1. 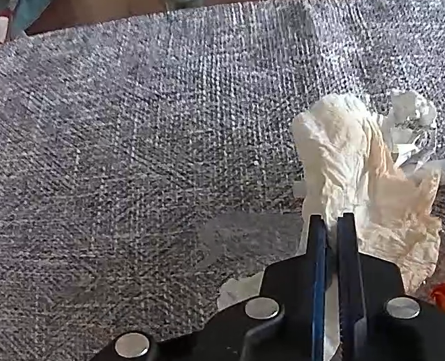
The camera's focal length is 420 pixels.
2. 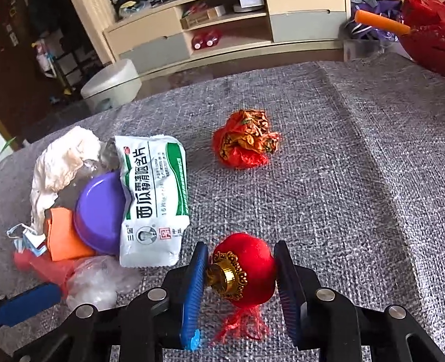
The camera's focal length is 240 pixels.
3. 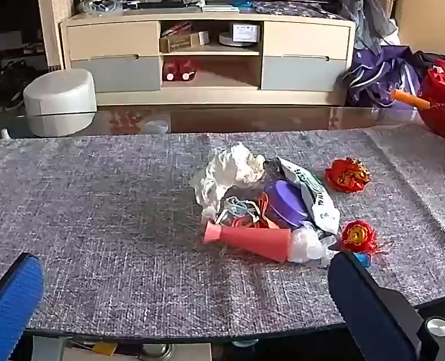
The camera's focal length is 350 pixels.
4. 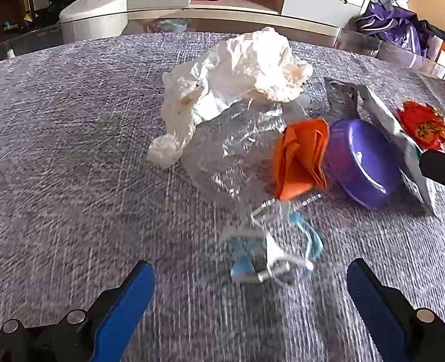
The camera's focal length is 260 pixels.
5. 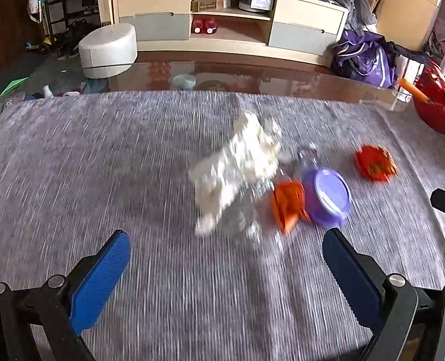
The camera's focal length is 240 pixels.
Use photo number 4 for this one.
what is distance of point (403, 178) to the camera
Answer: approximately 0.195 m
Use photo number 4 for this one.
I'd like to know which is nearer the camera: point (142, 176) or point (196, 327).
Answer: point (196, 327)
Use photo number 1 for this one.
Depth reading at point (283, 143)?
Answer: approximately 0.219 m
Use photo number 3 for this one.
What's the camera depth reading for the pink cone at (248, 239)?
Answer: approximately 0.371 m
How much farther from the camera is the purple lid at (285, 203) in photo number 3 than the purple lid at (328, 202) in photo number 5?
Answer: 0.159 m
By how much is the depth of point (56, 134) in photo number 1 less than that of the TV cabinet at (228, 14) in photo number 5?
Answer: 0.957 m
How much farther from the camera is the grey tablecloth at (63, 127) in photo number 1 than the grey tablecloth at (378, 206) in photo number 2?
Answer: 0.093 m
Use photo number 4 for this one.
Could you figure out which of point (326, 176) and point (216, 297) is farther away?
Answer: point (326, 176)
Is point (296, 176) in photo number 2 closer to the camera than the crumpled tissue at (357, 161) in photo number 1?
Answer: no
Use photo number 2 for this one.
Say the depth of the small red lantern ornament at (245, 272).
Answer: approximately 0.100 m
